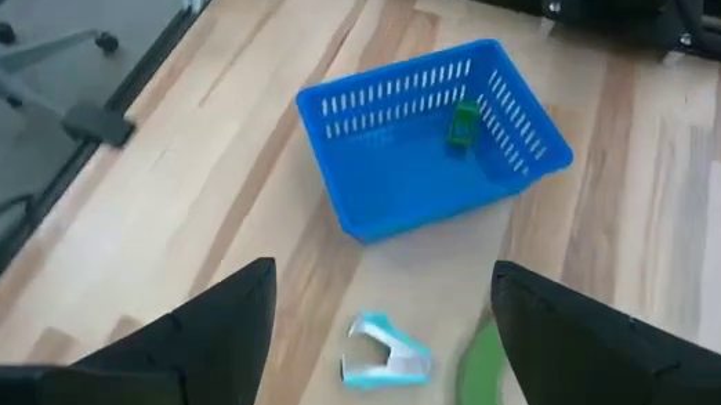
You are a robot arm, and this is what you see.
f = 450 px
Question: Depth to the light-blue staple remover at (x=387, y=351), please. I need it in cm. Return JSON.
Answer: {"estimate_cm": 27.6}

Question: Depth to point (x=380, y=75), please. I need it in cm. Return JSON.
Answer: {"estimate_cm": 31.3}

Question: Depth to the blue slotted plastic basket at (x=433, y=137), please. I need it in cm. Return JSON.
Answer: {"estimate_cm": 35.5}

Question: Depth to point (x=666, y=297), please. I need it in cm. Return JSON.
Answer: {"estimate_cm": 30.1}

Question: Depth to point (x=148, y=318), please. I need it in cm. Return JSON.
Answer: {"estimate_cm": 29.4}

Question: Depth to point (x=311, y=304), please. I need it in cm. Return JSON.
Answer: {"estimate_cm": 29.9}

